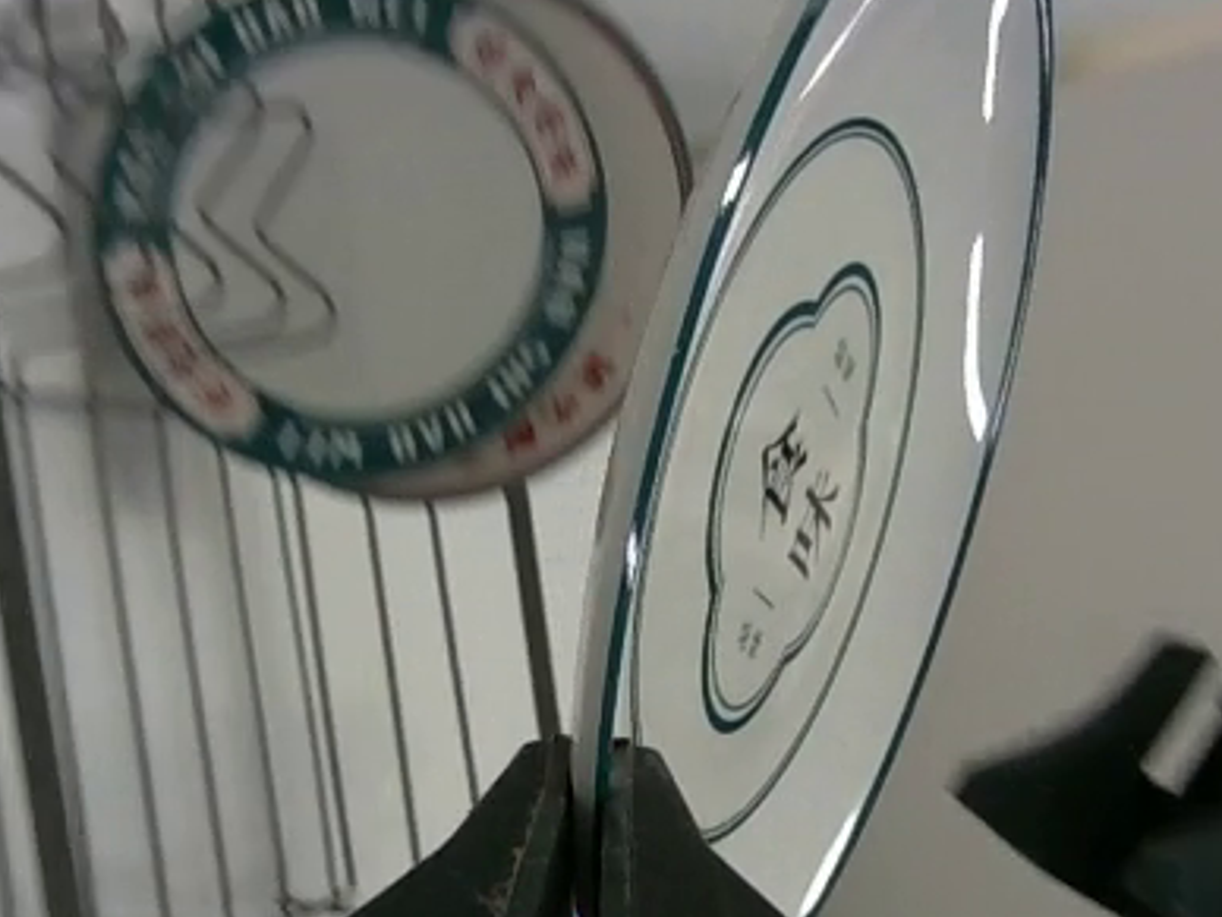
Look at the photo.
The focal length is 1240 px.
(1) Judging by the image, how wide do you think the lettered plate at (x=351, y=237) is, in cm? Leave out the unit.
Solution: 17.8
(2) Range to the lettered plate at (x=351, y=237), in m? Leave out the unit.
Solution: 0.443
